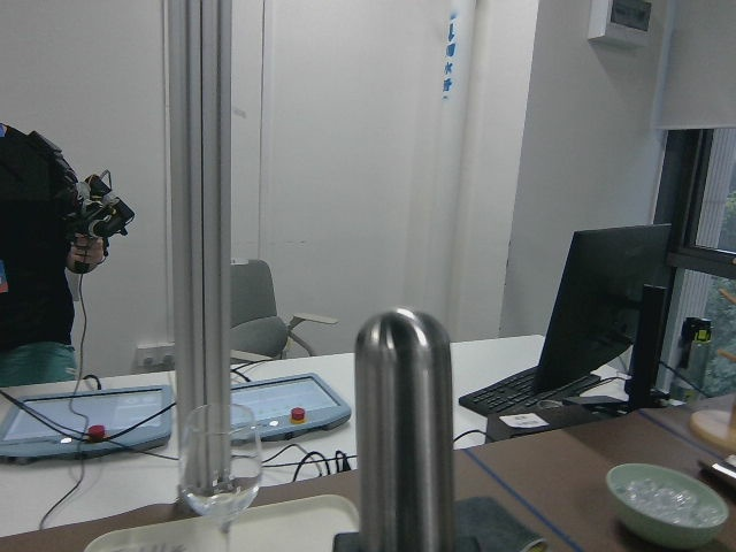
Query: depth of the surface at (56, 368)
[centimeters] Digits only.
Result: 138.1
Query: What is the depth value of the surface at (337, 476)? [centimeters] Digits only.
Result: 75.7
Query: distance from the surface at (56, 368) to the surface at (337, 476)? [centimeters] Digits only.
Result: 98.6
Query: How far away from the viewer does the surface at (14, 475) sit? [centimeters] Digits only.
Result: 87.9
